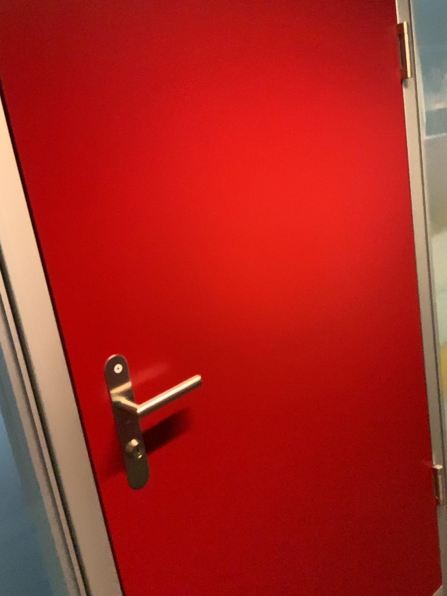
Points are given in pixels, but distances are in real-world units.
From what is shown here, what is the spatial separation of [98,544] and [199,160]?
0.65 metres

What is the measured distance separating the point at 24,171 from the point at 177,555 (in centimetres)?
71

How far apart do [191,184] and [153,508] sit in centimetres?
56

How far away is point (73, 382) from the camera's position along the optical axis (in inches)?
35.3

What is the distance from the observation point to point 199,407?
1.07 meters

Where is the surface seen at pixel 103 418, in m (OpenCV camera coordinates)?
(-0.19, 0.19, 0.94)

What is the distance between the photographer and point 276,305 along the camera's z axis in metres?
1.17

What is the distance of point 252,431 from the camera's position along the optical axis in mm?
1159

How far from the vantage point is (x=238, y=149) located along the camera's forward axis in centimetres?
106

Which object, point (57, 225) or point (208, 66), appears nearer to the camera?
point (57, 225)

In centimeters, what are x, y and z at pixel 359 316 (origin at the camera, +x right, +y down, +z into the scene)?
(31, 4, 135)

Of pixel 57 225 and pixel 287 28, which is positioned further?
pixel 287 28

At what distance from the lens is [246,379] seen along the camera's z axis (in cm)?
113

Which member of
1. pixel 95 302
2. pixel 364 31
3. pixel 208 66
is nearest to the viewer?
pixel 95 302

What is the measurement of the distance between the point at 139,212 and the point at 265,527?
2.30 feet

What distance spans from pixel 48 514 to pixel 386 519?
0.94 metres

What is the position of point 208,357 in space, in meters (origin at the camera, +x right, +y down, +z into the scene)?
(-0.03, 0.11, 1.07)

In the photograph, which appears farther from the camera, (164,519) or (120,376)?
(164,519)

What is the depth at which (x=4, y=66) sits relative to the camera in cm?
78

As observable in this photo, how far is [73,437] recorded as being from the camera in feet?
2.96

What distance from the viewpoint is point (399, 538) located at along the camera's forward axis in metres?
1.56

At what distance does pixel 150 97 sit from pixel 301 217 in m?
0.41

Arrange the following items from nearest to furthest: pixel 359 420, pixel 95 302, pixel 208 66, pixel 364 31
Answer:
pixel 95 302 → pixel 208 66 → pixel 364 31 → pixel 359 420
